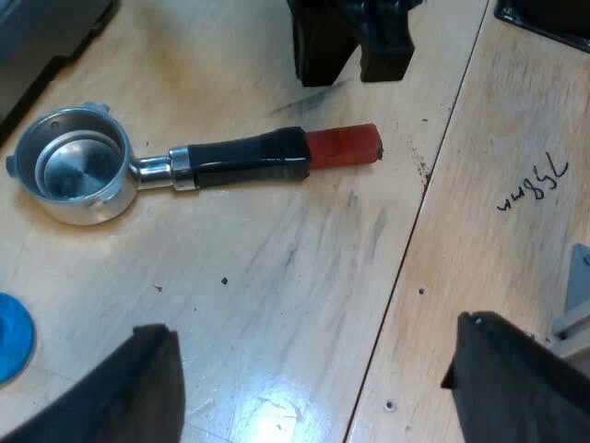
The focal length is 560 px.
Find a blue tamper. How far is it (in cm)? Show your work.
Pixel: (11, 337)
Endpoints: (18, 300), (18, 376)
Size in the image = 376 - 300 = 76 px
Actual size ~ 3.8 cm
Distance = focal length * actual size / size in the image = 560 * 3.8 / 76 = 28.0 cm
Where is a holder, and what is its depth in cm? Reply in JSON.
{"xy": [198, 161], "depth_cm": 32.6}
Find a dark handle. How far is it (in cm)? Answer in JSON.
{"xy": [241, 159], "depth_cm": 32.9}
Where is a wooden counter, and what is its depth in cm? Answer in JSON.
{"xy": [304, 277], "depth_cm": 32.7}
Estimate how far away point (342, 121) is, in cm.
37.8
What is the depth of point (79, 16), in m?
0.356
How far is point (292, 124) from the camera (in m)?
0.373
